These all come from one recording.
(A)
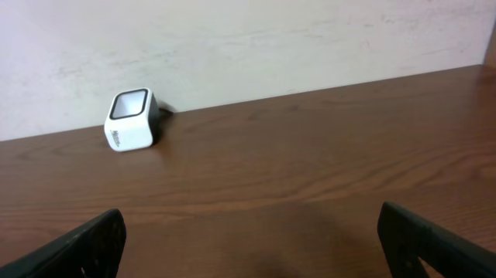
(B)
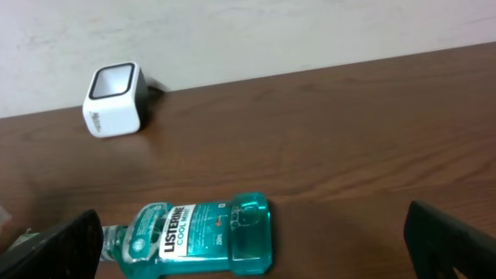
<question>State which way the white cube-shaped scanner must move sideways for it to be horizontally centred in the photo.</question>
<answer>right</answer>
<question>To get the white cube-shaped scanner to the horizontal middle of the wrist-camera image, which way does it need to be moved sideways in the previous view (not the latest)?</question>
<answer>right</answer>
